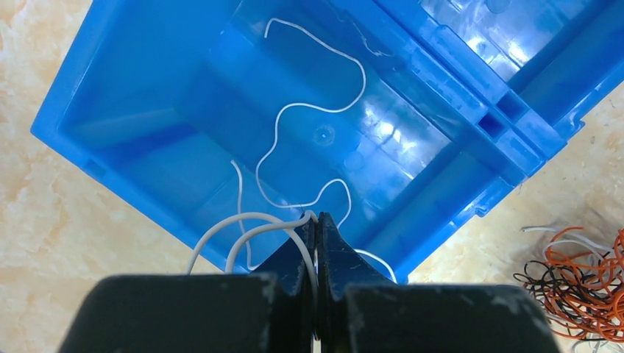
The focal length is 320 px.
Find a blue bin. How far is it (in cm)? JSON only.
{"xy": [490, 70], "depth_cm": 13.4}
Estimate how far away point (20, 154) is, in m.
0.288
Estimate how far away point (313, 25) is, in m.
0.232
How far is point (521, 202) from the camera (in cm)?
26.5
